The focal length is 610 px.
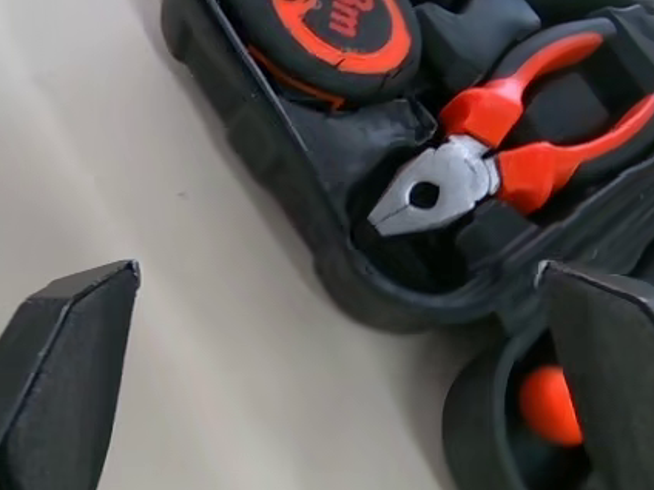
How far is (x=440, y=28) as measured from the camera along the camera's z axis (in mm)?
210

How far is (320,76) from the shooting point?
17.5cm

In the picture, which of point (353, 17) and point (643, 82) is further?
point (643, 82)

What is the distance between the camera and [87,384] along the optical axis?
3.00 inches

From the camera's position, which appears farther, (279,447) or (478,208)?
(478,208)

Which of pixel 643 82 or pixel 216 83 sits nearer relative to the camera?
pixel 216 83

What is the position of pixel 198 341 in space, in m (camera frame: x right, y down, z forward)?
(-0.034, 0.025, 0.159)

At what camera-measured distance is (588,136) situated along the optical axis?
0.225 meters

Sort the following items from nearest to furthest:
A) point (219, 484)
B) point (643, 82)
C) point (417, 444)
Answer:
point (219, 484) → point (417, 444) → point (643, 82)

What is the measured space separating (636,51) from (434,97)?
10.8 centimetres

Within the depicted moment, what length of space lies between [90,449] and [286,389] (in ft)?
0.298

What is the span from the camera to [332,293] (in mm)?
178

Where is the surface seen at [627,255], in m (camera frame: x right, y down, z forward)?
(0.097, 0.003, 0.203)

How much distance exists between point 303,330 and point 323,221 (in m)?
0.033

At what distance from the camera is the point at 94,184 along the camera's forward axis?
164mm

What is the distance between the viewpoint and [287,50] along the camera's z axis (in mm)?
173

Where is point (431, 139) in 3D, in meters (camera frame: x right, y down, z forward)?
(0.032, -0.033, 0.192)

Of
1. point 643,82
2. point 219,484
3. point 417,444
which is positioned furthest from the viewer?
point 643,82

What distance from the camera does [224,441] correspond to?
152 millimetres

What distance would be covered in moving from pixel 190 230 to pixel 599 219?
12.8 centimetres

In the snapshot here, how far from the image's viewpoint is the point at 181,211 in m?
0.172

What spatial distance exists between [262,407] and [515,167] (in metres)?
0.106

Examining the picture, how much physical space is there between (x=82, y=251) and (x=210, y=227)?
0.036 m
